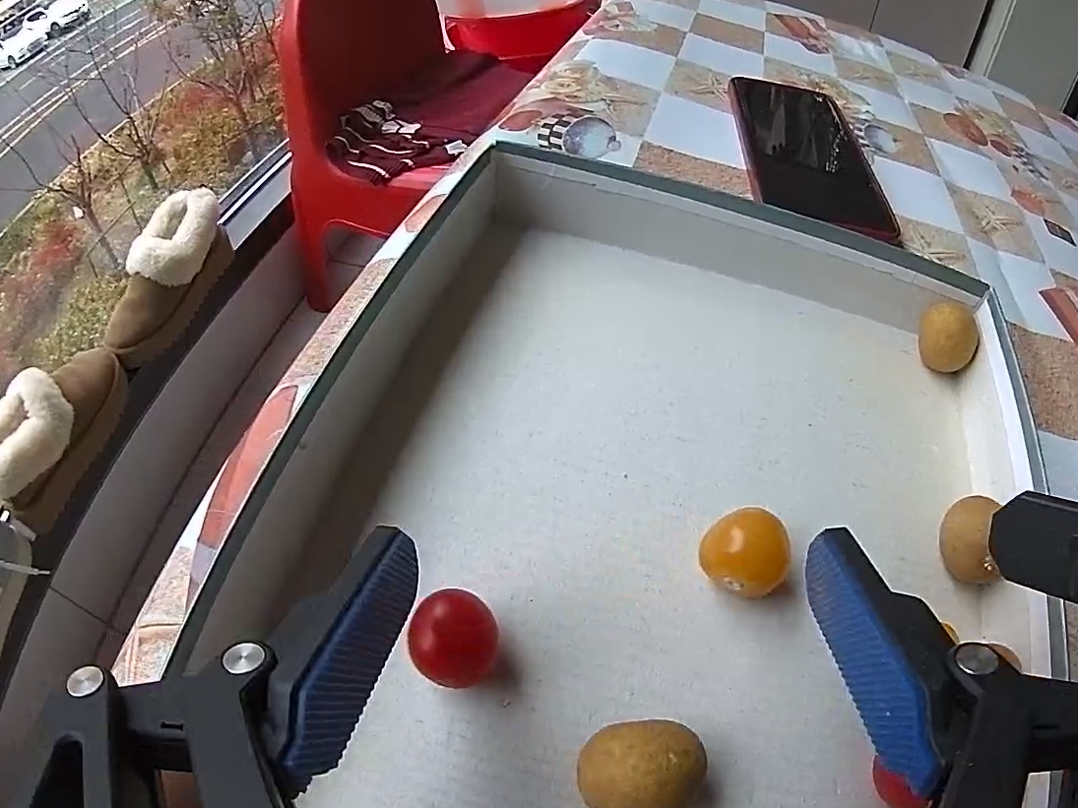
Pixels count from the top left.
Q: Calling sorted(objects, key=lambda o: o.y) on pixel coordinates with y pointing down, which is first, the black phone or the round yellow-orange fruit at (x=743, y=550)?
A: The black phone
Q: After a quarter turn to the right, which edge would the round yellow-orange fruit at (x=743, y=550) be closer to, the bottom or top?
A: Bottom
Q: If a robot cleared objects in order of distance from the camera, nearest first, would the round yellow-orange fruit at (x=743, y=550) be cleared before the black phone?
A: Yes
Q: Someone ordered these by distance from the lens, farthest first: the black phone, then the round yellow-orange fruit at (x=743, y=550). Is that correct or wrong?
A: Correct
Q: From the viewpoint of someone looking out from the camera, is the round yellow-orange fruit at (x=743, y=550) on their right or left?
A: Right
